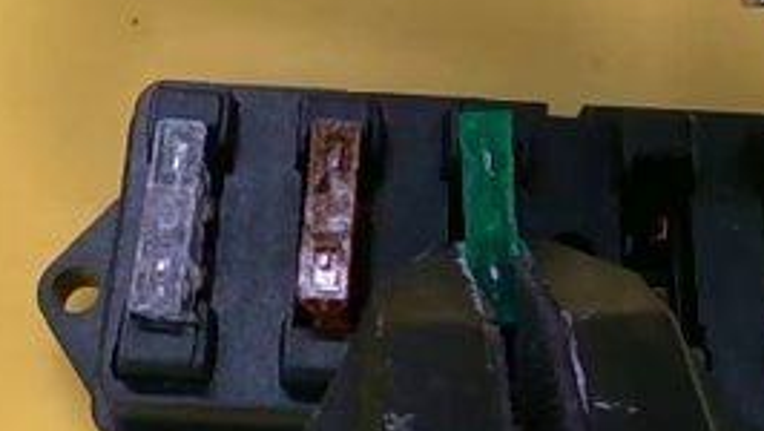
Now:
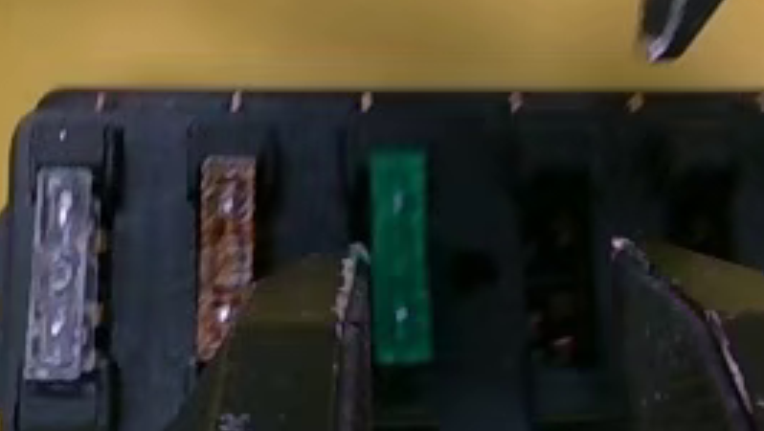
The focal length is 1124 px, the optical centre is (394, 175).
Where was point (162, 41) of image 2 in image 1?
[274, 56]
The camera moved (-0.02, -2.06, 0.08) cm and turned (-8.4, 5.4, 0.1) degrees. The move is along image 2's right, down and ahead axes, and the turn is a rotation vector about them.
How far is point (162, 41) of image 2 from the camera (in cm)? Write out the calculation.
In image 1: (274, 56)
Lens distortion: small
Corrected for the turn = (274, 56) rotated by (8.4, -5.4, -0.1) degrees = (160, -117)
Parallax in y = -117 - 41 = -158 px
Pixels from centre = -117 - 175 = -292 px
Depth = (focal length * move down - pixels from centre * move ahead) / parallax = (1124 * (-2.06) - (-292) * 0.08) / (-158) = (-2315.44 - (-23.36)) / (-158) = -2292.08 / (-158) = 14.5 cm
